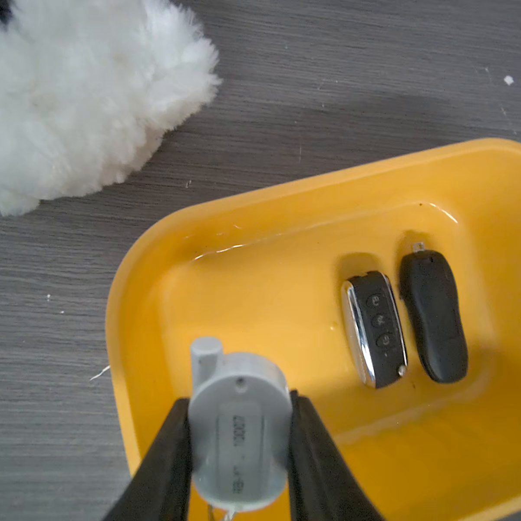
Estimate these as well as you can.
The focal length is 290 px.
Grasp planning: width of the black car key @ x=369, y=306 in cm?
3.3cm.
Roughly how far is the black car key @ x=369, y=306 from the yellow box @ x=235, y=272 in the actual scene in cm?
8.4cm.
How far into the scene is the yellow box, counting from the camera in cm?
19.1cm.
